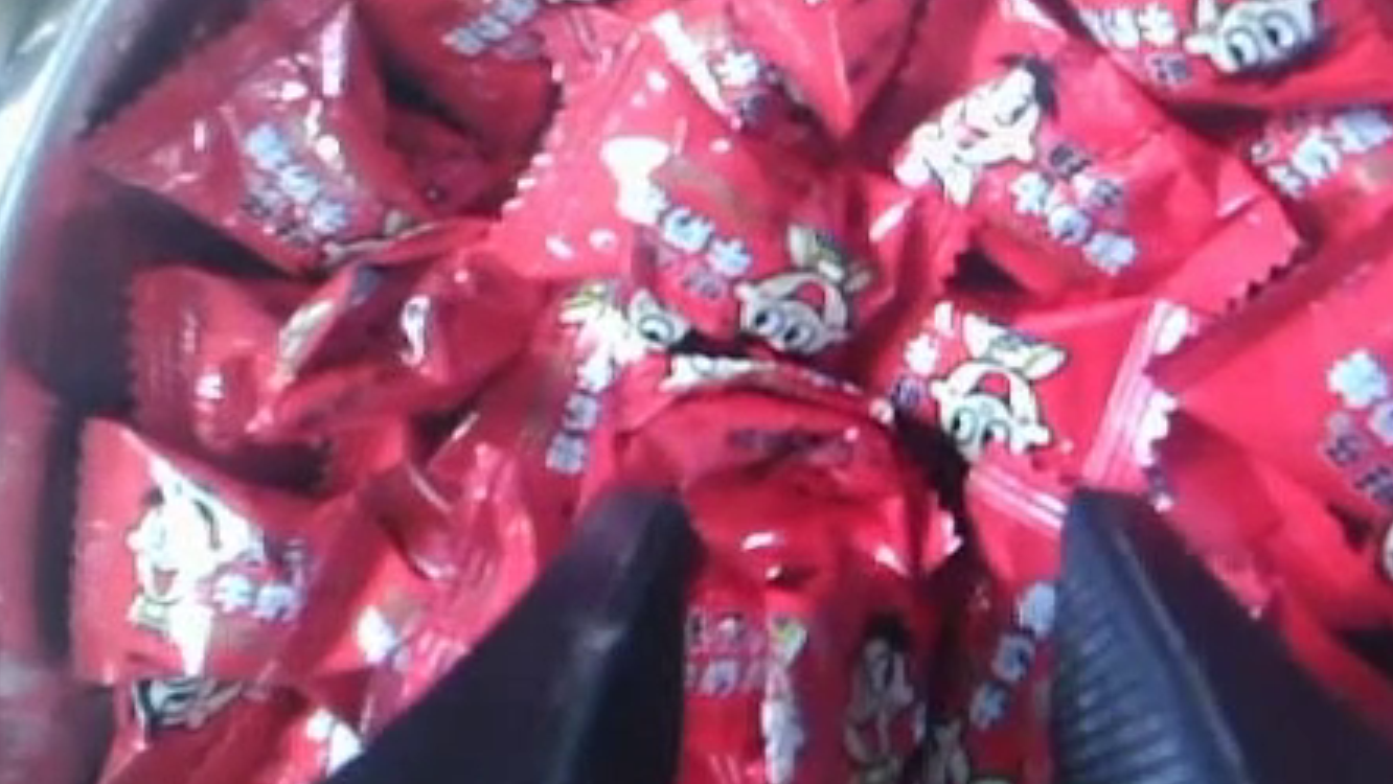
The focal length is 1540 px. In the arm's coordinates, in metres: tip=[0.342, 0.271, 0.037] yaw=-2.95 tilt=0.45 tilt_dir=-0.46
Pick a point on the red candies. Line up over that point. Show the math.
Red candies: pixel (826, 268)
Spot straight below the gripper: (965, 510)
Gap right in the image ≈ -0.014 m
Gap up in the image ≈ 0.022 m
Image right, in the arm's axes = (cos(yaw), sin(yaw)) = (cos(-2.95), sin(-2.95)) = (-0.982, -0.190)
Image up, in the arm's axes = (-sin(yaw), cos(yaw)) = (0.190, -0.982)
Move = gap right · image right + gap up · image up = -0.014 · (-0.982, -0.190) + 0.022 · (0.190, -0.982) = (0.018, -0.019) m
New position = tip + move = (0.342, 0.271) + (0.018, -0.019) = (0.360, 0.252) m
Distance to move = √(0.018² + (-0.019)²) = 0.026 m
Lined up to begin with (within 0.02 m)? 0.026 ≥ 0.02, so no
